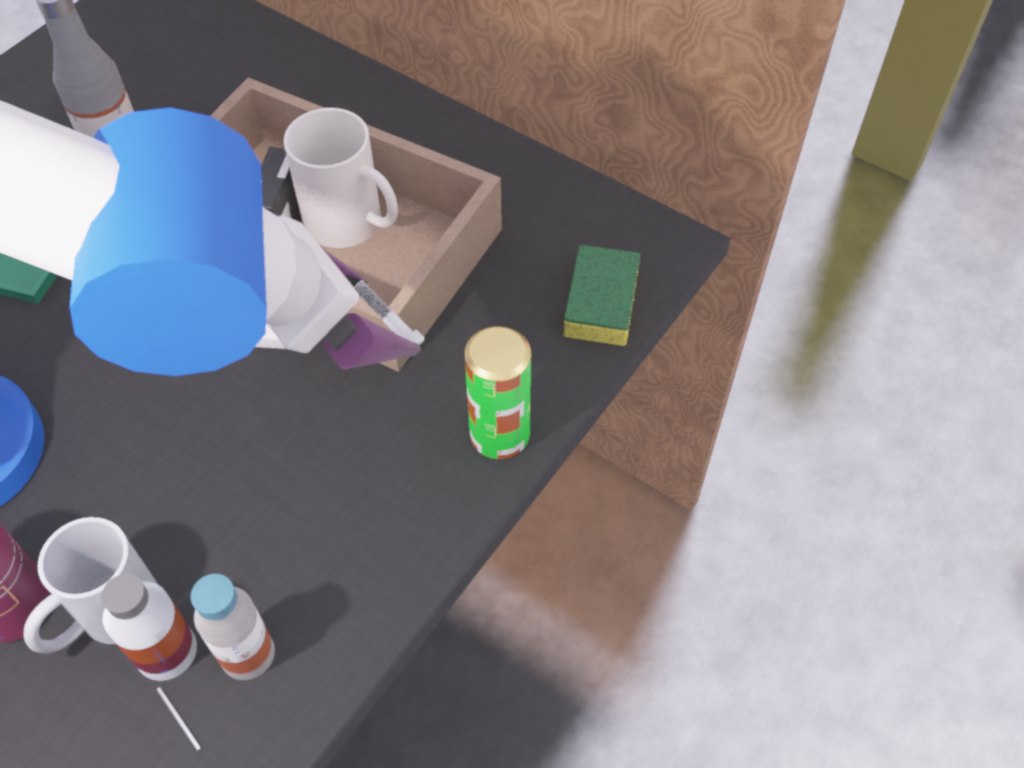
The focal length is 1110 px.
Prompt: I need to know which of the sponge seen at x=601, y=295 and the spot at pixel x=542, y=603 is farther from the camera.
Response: spot at pixel x=542, y=603

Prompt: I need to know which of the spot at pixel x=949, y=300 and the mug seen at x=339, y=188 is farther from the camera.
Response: spot at pixel x=949, y=300

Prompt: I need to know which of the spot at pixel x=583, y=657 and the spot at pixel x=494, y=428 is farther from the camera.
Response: spot at pixel x=583, y=657

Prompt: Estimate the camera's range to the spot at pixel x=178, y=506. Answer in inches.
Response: 37.8

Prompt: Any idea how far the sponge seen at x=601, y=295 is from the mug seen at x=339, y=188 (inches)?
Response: 10.5

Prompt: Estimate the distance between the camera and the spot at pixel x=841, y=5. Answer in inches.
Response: 39.2

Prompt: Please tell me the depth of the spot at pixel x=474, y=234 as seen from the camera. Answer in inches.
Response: 42.1

